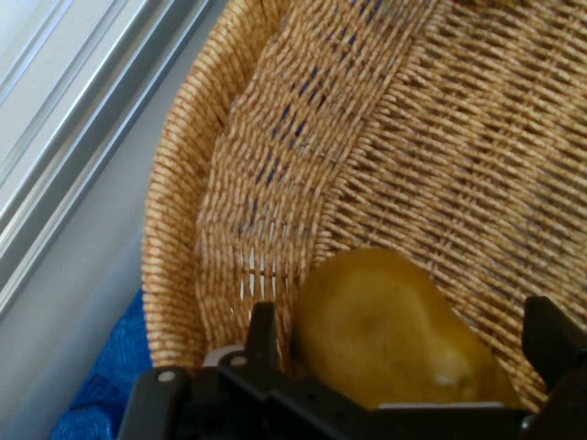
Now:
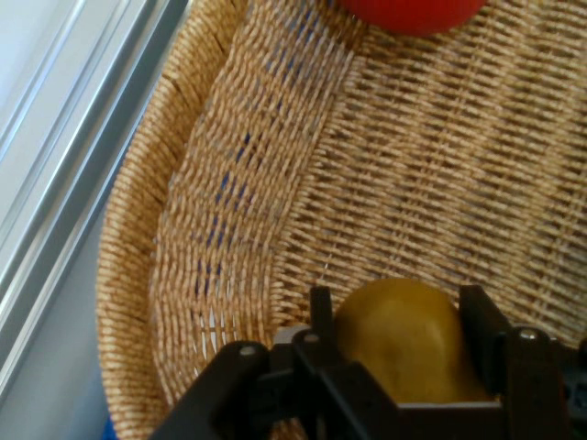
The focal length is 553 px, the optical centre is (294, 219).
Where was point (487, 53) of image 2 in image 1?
[585, 16]
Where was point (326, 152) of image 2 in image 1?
[397, 99]
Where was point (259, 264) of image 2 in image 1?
[307, 209]
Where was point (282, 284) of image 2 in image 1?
[329, 234]
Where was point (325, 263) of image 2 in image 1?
[379, 218]
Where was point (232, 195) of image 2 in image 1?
[290, 131]
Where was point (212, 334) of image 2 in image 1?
[251, 276]
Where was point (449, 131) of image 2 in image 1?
[536, 94]
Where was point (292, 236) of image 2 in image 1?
[347, 184]
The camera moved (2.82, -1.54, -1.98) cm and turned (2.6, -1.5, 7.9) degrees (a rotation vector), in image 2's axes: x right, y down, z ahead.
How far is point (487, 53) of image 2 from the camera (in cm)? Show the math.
Match in image 1: (585, 16)
Lens distortion: small
Without the rotation = (585, 16) rotated by (-2.6, 1.5, -7.9) degrees = (569, 3)
Shift in x = 569 − 487 = 82 px
Pixels from centre = 569 − 294 = 275 px
Depth = (focal length × move right − pixels from centre × move ahead) / shift = (553 × 2.82 − 275 × (-1.98)) / 82 = (1559.46 − (-544.5)) / 82 = 2103.96 / 82 = 25.7 cm
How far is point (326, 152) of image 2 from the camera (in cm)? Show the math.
Match in image 1: (397, 99)
Lens distortion: small
Without the rotation = (397, 99) rotated by (-2.6, 1.5, -7.9) degrees = (395, 111)
Shift in x = 395 − 326 = 69 px
Pixels from centre = 395 − 294 = 101 px
Depth = (focal length × move right − pixels from centre × move ahead) / shift = (553 × 2.82 − 101 × (-1.98)) / 69 = (1559.46 − (-199.98)) / 69 = 1759.44 / 69 = 25.5 cm
